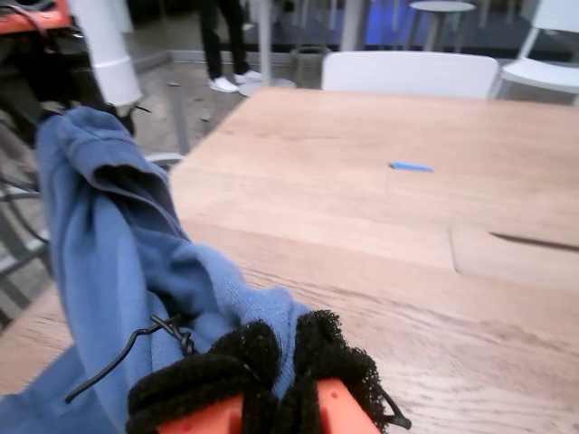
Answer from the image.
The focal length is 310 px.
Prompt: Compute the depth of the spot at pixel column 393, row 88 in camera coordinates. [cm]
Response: The depth is 84.2 centimeters.

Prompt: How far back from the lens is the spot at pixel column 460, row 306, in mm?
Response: Depth: 338 millimeters.

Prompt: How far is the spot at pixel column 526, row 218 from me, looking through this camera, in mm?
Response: It's about 422 millimeters away.

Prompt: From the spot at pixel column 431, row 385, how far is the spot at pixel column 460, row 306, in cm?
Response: ~10.1 centimeters

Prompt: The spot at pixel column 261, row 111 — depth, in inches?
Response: The spot at pixel column 261, row 111 sits about 31.3 inches away.

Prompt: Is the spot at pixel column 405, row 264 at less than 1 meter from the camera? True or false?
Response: true

